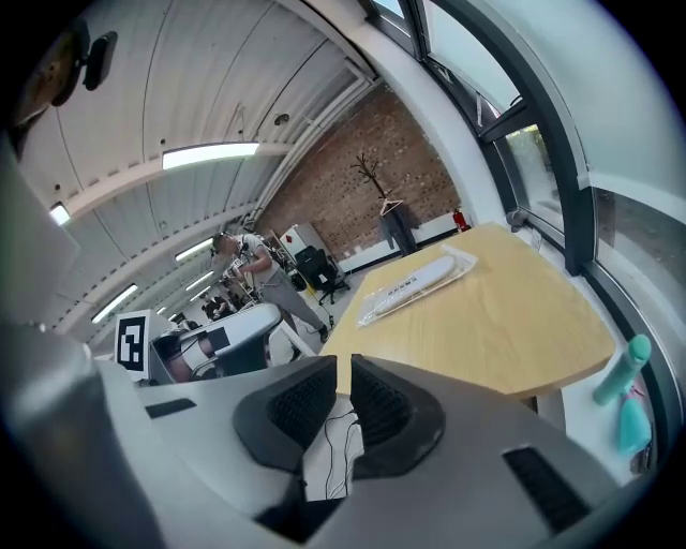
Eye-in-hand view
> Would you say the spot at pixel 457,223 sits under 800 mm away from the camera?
No.
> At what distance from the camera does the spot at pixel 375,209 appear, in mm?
The spot at pixel 375,209 sits about 2714 mm away.
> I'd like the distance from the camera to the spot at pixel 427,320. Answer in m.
The camera is 0.339 m from the spot at pixel 427,320.
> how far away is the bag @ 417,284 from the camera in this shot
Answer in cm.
I'd say 42.1 cm.
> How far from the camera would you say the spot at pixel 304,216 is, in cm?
346.5 cm.
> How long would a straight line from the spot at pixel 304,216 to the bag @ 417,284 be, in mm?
It's about 3529 mm.
